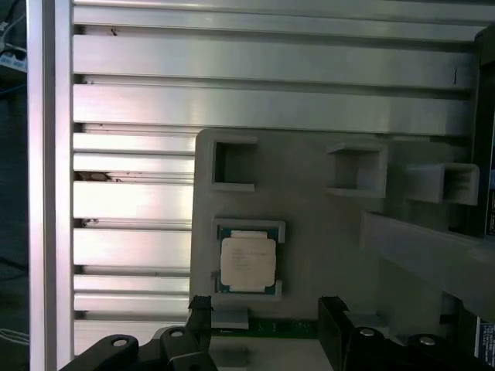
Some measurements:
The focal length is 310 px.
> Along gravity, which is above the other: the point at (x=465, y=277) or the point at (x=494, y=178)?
The one that's higher is the point at (x=465, y=277).
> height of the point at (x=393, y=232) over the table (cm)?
The point at (x=393, y=232) is 5.2 centimetres above the table.
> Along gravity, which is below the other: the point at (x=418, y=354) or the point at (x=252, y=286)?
Of the point at (x=418, y=354) and the point at (x=252, y=286), the point at (x=252, y=286) is lower.
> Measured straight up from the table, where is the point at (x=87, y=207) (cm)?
Relative to the table, the height of the point at (x=87, y=207) is 0.0 centimetres.
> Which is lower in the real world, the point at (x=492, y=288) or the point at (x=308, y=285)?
Of the point at (x=492, y=288) and the point at (x=308, y=285), the point at (x=308, y=285) is lower.
